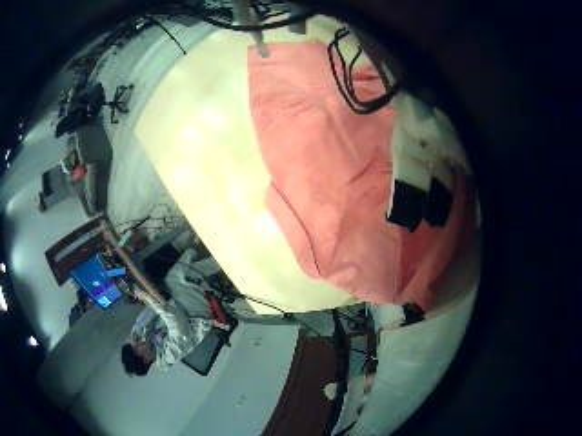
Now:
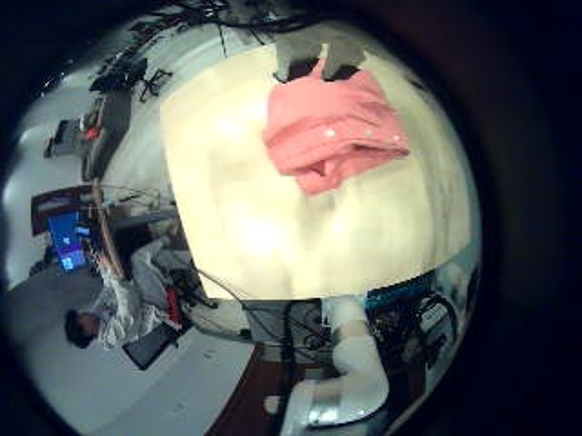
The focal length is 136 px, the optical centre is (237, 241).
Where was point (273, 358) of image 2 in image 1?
[320, 333]
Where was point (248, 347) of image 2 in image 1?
[293, 328]
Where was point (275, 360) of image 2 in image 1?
[322, 335]
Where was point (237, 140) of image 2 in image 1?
[253, 159]
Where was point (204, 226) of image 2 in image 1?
[240, 258]
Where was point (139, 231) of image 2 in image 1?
[161, 248]
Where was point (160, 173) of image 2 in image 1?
[160, 187]
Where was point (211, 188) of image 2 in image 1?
[237, 220]
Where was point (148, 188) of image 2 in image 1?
[154, 205]
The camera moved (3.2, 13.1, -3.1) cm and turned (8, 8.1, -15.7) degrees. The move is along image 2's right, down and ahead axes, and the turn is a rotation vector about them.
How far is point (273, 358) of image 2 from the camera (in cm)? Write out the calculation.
Same point in image 1: (320, 333)
Lens distortion: too large to triangulate
Estimated depth: about 118.3 cm
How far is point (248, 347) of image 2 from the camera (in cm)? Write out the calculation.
Same point in image 1: (293, 328)
Lens distortion: too large to triangulate
Estimated depth: about 136.7 cm
